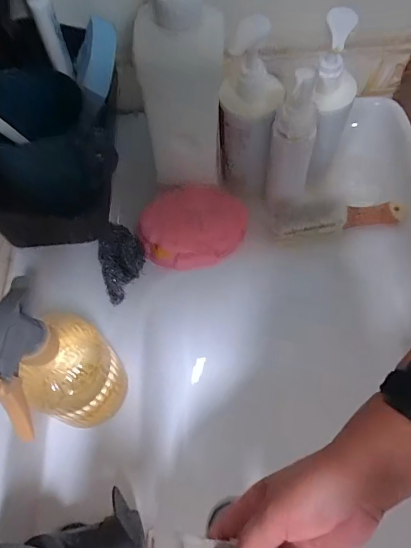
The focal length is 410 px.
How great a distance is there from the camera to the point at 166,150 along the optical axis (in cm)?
43.4

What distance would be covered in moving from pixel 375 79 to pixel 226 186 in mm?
256

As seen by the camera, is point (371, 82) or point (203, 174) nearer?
point (203, 174)

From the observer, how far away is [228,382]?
0.502 metres

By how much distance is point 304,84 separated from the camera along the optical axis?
35.7 centimetres

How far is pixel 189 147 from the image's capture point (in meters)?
0.428

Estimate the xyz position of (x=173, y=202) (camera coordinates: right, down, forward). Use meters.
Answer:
(-0.036, -0.080, 0.453)

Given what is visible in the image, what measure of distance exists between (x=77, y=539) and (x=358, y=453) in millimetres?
217

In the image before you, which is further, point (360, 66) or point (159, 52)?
point (360, 66)

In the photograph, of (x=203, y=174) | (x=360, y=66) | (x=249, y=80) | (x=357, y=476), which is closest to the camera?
(x=357, y=476)

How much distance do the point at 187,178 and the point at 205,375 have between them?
0.238m

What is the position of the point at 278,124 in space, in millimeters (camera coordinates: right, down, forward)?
(73, -149, 404)

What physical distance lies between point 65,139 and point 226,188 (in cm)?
19.5

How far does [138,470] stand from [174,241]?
0.234 meters

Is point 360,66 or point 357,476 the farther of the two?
point 360,66

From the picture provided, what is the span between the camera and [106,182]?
1.172ft

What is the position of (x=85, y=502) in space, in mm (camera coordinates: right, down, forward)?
(-108, 206, 364)

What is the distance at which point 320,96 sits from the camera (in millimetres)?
422

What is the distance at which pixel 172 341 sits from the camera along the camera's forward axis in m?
0.493

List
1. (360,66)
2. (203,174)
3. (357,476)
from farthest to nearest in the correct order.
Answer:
(360,66), (203,174), (357,476)

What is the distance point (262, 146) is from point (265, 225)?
0.292 feet

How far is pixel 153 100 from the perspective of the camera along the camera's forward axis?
1.288 ft

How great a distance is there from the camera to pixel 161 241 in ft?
1.456
